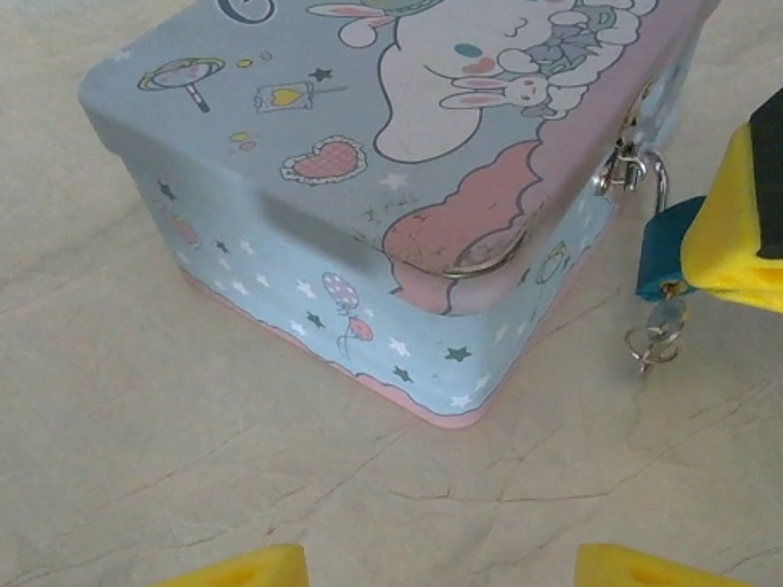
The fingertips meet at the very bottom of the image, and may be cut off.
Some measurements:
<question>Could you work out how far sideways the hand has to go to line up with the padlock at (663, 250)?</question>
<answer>Right: 64 mm</answer>
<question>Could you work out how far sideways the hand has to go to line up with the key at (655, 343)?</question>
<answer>Right: 70 mm</answer>
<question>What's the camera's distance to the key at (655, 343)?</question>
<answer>About 203 mm</answer>
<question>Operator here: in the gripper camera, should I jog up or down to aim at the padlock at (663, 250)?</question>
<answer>Up</answer>
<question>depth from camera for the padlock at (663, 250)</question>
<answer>About 180 mm</answer>
